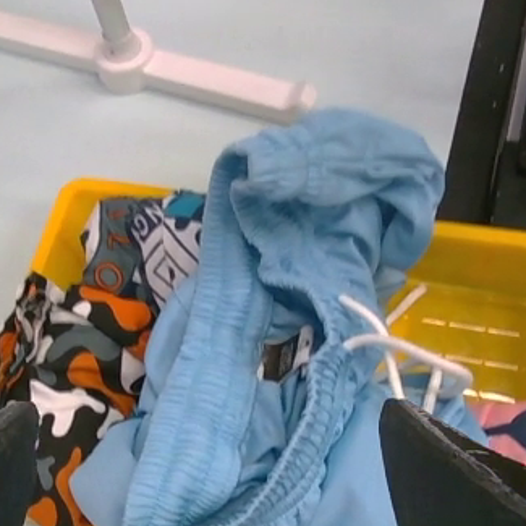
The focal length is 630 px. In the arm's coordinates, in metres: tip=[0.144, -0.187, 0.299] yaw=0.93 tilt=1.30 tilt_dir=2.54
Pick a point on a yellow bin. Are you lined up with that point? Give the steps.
Yellow bin: at (504, 308)
Spot straight below the gripper: (252, 511)
Gap right in the image ≈ 0.176 m
Gap up in the image ≈ 0.161 m
Image right, in the arm's axes = (cos(yaw), sin(yaw)) = (cos(0.93), sin(0.93)) = (0.598, 0.802)
Image up, in the arm's axes = (-sin(yaw), cos(yaw)) = (-0.802, 0.598)
Move = gap right × image right + gap up × image up = 0.176 × (0.598, 0.802) + 0.161 × (-0.802, 0.598) = (-0.024, 0.237) m
New position = tip + move = (0.144, -0.187) + (-0.024, 0.237) = (0.120, 0.050) m
Distance to move = √((-0.024)² + 0.237²) = 0.238 m
Lined up (within 0.02 m)? 0.238 ≥ 0.02, so no
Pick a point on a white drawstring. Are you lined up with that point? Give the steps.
White drawstring: at (442, 369)
Spot straight below the gripper: (252, 511)
Gap right in the image ≈ 0.107 m
Gap up in the image ≈ 0.087 m
Image right, in the arm's axes = (cos(yaw), sin(yaw)) = (cos(0.93), sin(0.93)) = (0.598, 0.802)
Image up, in the arm's axes = (-sin(yaw), cos(yaw)) = (-0.802, 0.598)
Move = gap right × image right + gap up × image up = 0.107 × (0.598, 0.802) + 0.087 × (-0.802, 0.598) = (-0.006, 0.138) m
New position = tip + move = (0.144, -0.187) + (-0.006, 0.138) = (0.138, -0.049) m
Distance to move = √((-0.006)² + 0.138²) = 0.138 m
Lined up (within 0.02 m)? 0.138 ≥ 0.02, so no
